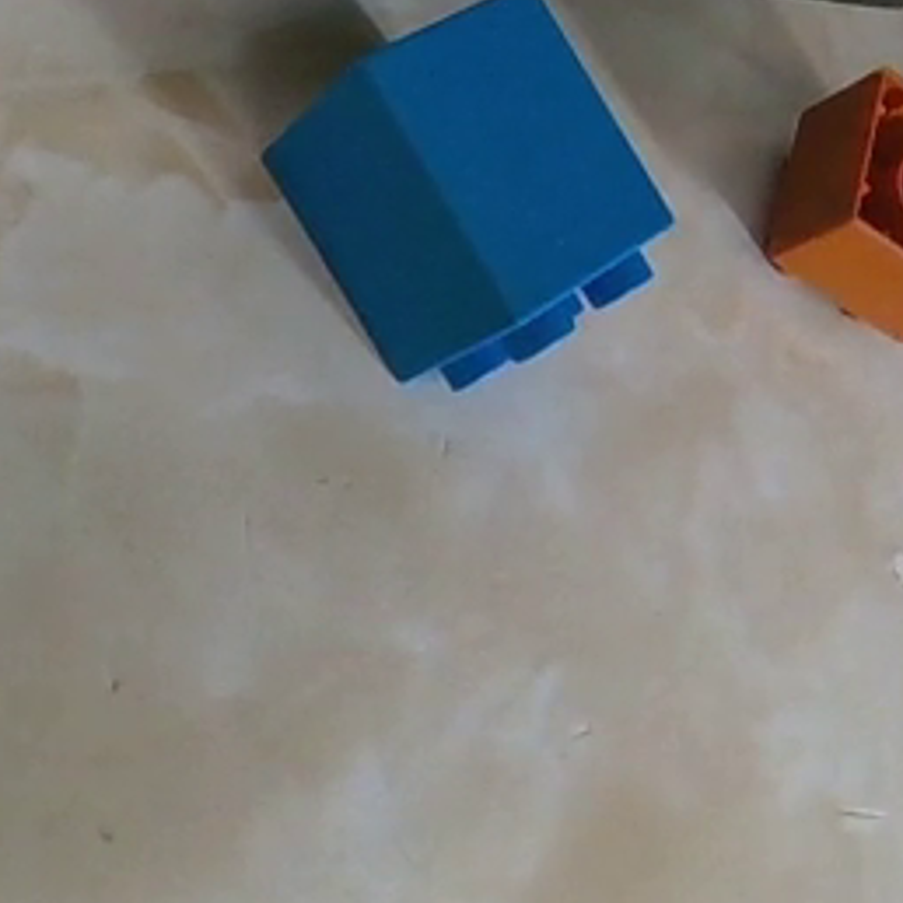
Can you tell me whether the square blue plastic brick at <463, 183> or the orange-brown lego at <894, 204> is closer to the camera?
the square blue plastic brick
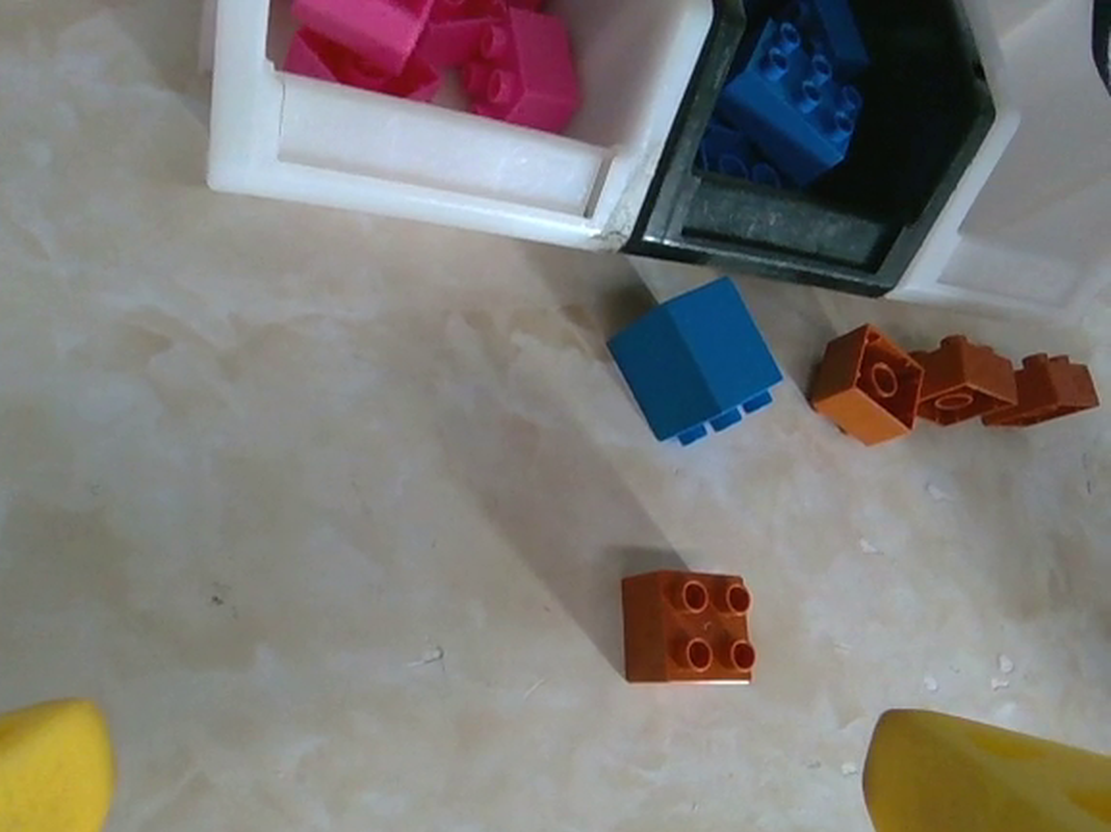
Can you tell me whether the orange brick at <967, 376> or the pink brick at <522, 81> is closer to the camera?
the pink brick
